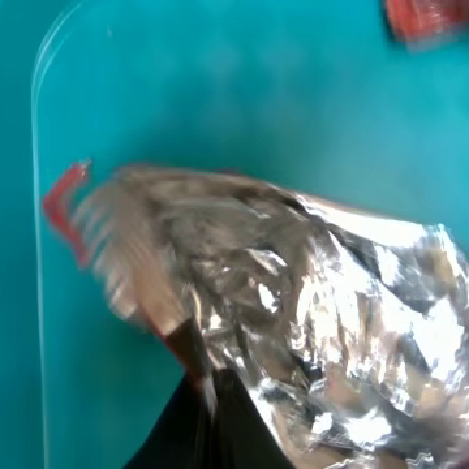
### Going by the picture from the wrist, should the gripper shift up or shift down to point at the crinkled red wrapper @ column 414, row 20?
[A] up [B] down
A

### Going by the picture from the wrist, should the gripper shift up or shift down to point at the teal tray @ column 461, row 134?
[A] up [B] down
A

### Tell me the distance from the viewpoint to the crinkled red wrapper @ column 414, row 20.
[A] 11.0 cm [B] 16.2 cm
A

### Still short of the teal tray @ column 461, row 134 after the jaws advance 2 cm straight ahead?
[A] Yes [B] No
A

